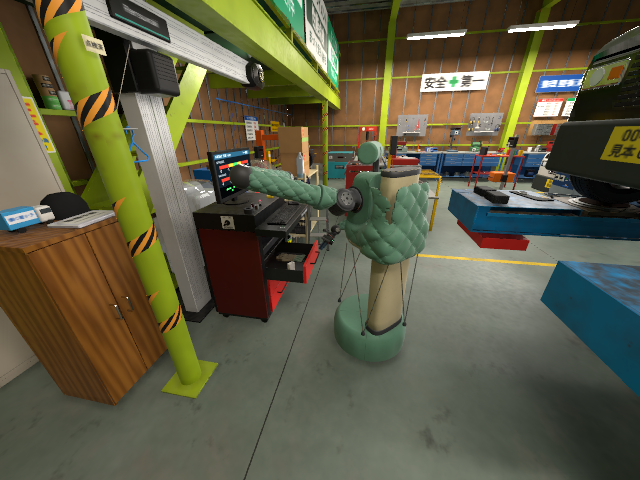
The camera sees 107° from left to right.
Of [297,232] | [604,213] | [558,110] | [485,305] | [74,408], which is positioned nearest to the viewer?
[74,408]

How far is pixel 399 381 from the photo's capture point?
4.926 ft

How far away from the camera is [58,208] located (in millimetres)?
1241

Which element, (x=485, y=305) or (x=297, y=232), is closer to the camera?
(x=485, y=305)

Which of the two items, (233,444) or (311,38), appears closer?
(233,444)

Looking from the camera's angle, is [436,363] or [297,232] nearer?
[436,363]

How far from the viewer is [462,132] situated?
24.455ft

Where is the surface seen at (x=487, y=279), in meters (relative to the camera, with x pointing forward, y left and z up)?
(2.518, -1.786, -0.421)

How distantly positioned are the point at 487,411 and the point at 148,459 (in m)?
1.80

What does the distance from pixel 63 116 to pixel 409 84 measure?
800.6 centimetres

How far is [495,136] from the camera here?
7338 millimetres

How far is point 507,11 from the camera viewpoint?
618.3 centimetres

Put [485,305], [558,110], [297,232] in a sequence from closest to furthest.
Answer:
1. [485,305]
2. [297,232]
3. [558,110]

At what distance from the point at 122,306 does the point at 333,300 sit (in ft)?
5.08

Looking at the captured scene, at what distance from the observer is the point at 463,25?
6446mm

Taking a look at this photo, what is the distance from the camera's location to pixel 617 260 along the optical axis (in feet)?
9.35

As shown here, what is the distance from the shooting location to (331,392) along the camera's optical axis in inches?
56.80

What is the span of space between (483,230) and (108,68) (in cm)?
270.0

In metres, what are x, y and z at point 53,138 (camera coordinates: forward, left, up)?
(2.139, 2.414, 0.919)

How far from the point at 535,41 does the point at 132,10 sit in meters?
9.14

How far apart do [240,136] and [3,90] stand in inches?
159.72

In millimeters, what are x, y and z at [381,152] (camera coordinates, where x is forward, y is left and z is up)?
(1357, -354, 503)

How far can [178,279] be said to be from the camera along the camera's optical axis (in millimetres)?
1959
